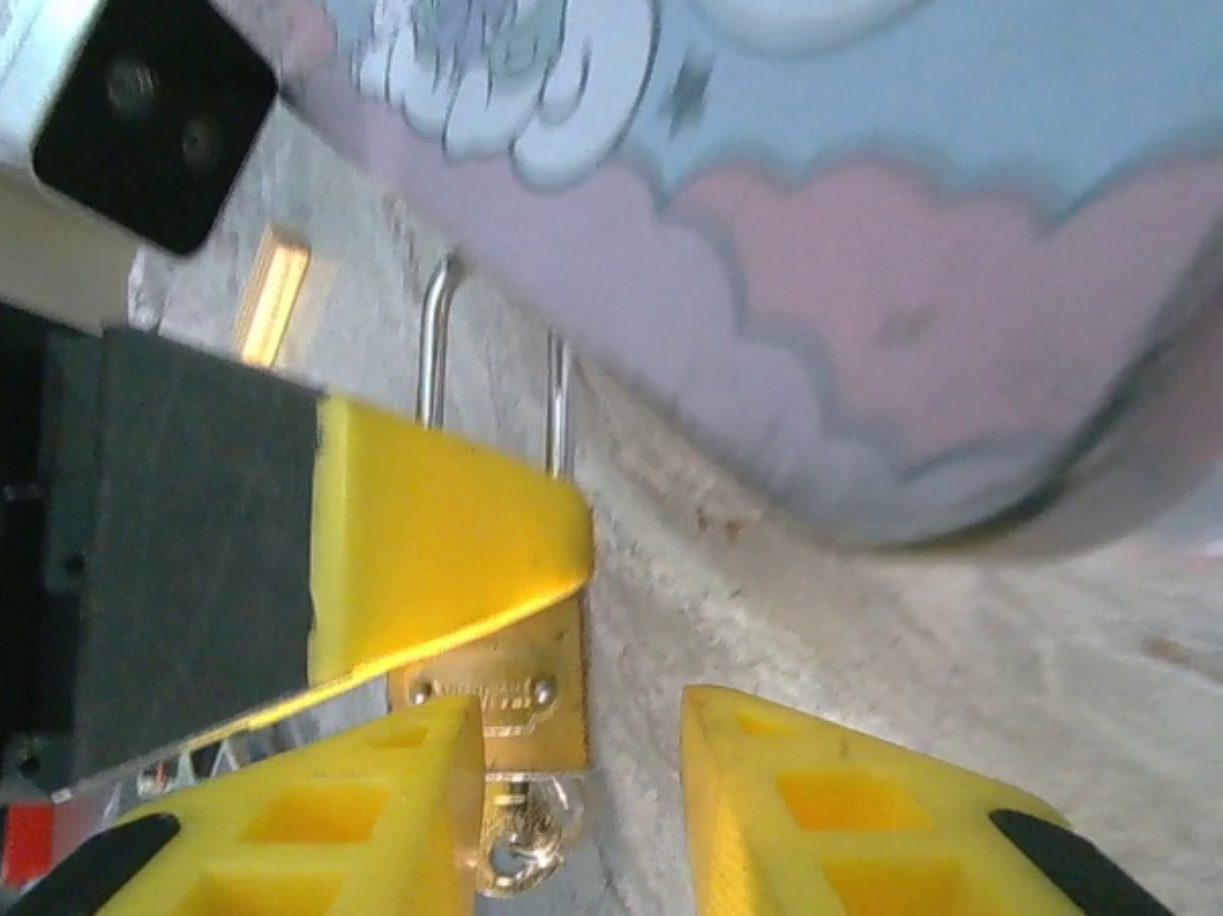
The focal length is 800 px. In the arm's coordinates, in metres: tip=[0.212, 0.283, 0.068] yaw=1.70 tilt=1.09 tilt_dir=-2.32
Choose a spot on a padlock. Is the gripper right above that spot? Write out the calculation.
Padlock: pixel (532, 693)
Going straight down, the gripper lands at: (842, 711)
Error right in the image ~ -0.015 m
Error up in the image ~ 0.003 m
Image right, in the arm's axes = (cos(yaw), sin(yaw)) = (cos(1.70), sin(1.70)) = (-0.129, 0.992)
Image up, in the arm's axes = (-sin(yaw), cos(yaw)) = (-0.992, -0.129)
Move = error right * image right + error up * image up = -0.015 * (-0.129, 0.992) + 0.003 * (-0.992, -0.129) = (-0.001, -0.015) m
Target = tip + move = (0.212, 0.283) + (-0.001, -0.015) = (0.211, 0.268) m
Length of the move = sqrt((-0.001)**2 + (-0.015)**2) = 0.015 m
Lined up (within 0.02 m)? 0.015 < 0.02, so yes
